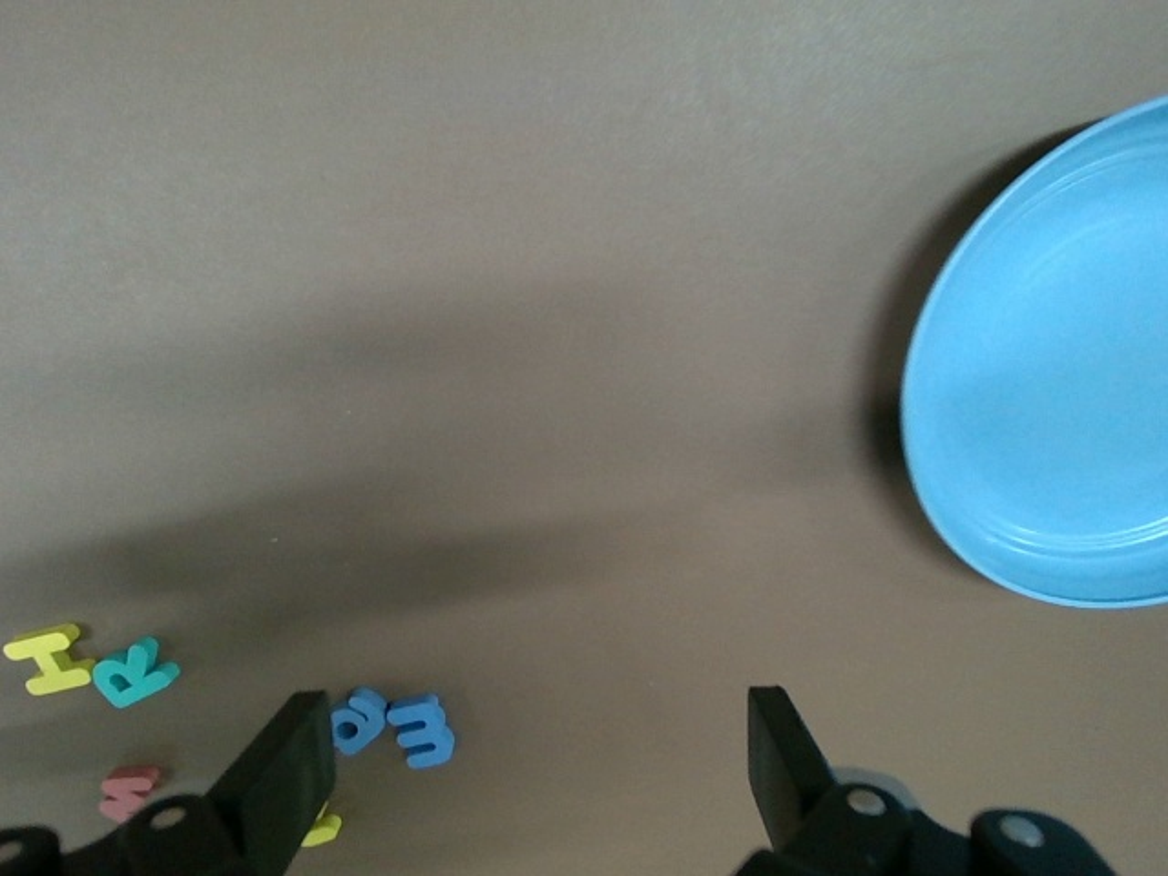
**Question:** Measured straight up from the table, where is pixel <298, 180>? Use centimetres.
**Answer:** 0.0 centimetres

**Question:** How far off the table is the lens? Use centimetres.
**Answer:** 28.1 centimetres

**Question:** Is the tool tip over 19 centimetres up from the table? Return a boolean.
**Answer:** false

